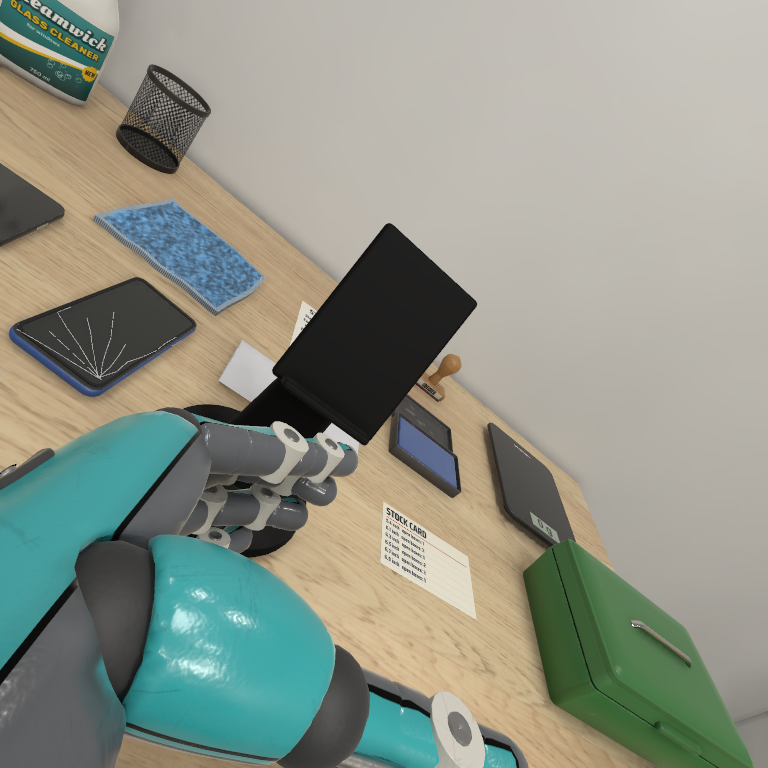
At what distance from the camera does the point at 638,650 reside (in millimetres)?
493

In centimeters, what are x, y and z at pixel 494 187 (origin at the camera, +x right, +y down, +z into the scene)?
(17.1, -30.3, 74.4)

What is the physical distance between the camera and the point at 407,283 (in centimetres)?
28.2

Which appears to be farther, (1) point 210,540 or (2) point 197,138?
(2) point 197,138

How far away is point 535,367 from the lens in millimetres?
898

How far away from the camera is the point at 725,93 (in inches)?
26.19

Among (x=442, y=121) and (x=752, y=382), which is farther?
(x=752, y=382)

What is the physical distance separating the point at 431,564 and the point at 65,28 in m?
0.71

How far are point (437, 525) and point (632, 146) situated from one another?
61.1 cm

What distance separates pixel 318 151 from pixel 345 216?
10.2 cm

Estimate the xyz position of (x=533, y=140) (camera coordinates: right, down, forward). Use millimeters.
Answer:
(220, -358, 709)

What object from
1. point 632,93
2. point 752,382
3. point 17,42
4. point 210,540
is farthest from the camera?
point 752,382

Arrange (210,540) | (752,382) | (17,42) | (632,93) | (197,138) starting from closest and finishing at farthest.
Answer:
(210,540) → (17,42) → (632,93) → (197,138) → (752,382)

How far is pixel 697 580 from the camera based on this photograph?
1162 mm

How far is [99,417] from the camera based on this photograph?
0.34m

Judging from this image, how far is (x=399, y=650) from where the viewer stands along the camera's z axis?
0.39 meters

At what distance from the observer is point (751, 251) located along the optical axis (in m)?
0.77

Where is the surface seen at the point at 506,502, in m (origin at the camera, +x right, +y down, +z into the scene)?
(0.170, 0.164, 0.669)

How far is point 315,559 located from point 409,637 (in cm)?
10.5

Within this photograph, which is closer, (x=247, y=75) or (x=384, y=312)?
(x=384, y=312)

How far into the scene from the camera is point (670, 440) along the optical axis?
96.2 cm

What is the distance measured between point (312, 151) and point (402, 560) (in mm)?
603

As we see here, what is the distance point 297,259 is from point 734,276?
2.341ft
